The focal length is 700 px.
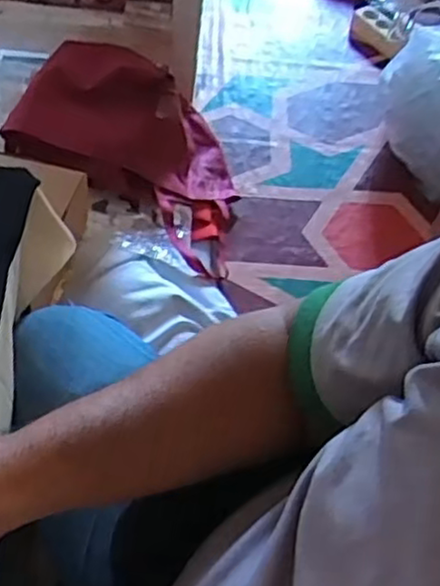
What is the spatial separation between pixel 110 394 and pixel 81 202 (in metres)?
0.778

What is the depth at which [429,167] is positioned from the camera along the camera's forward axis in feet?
4.776

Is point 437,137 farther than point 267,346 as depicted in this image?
Yes

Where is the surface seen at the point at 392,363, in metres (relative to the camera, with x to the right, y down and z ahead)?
(0.086, 0.036, 0.360)

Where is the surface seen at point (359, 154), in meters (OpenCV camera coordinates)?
(0.290, -0.288, 1.565)

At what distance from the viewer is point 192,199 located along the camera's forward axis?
135.7 centimetres

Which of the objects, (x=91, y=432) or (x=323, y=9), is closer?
(x=91, y=432)

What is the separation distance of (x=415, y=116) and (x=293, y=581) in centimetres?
127.2

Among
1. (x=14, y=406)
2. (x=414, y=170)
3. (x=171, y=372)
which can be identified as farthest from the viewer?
(x=414, y=170)

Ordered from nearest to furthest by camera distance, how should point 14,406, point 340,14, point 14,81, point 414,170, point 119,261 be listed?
point 14,406
point 119,261
point 14,81
point 414,170
point 340,14

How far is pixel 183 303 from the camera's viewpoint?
1.165 meters

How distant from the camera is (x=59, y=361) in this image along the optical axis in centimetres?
64.3

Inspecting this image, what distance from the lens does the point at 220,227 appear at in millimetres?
1348

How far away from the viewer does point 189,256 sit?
1258 mm

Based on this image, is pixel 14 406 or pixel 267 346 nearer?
pixel 267 346

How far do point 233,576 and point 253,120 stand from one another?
1.358 metres

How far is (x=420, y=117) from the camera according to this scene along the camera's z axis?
1.447 meters

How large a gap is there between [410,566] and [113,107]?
1.082m

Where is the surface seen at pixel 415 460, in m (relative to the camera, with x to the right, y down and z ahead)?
(0.079, 0.069, 0.288)

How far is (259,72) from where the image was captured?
68.39 inches

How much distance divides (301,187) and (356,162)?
0.463 ft

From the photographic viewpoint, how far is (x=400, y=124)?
4.862 feet

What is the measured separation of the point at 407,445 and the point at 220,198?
1136mm
